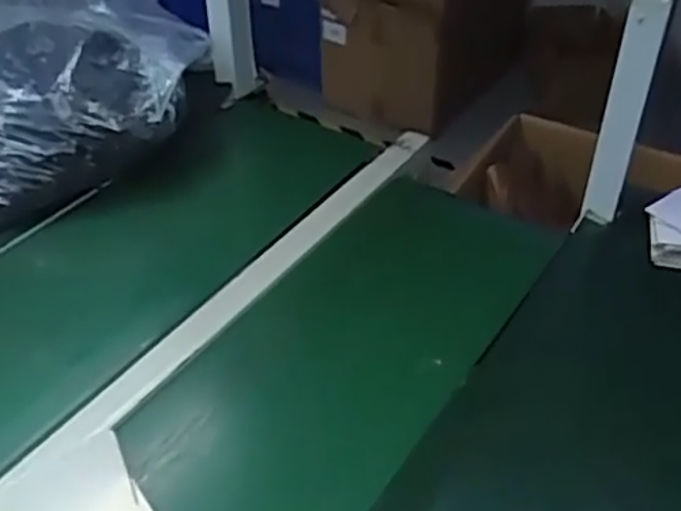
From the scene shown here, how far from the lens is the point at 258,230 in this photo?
3.922 ft

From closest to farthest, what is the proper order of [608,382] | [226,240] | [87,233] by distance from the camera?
[608,382] < [87,233] < [226,240]

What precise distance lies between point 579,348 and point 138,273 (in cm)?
57.3

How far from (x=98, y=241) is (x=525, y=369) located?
56.0 centimetres

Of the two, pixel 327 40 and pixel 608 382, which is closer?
pixel 608 382

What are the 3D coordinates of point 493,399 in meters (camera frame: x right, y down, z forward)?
(0.153, 0.144, 0.779)

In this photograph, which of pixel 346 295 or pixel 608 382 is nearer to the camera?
pixel 608 382

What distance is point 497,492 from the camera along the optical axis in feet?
2.21

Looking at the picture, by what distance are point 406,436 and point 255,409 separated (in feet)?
0.67

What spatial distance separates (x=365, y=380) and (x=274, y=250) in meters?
0.19

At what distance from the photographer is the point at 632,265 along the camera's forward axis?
90.1 centimetres

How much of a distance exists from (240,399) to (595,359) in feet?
1.26

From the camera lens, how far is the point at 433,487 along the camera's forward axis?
27.76 inches

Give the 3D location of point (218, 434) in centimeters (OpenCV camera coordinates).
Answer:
(-12.7, 18.7, 83.4)

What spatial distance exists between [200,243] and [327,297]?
25.8 centimetres

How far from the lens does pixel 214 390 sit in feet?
2.76

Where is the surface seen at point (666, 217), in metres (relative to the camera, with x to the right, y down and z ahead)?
(0.378, -0.044, 0.902)

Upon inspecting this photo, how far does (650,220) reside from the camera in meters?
0.90

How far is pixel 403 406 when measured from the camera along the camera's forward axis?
971 mm

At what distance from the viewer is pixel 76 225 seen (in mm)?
1008

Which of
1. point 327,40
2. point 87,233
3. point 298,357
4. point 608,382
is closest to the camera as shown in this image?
point 608,382

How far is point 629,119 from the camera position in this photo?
896 millimetres

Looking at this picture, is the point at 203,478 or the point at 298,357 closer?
the point at 203,478
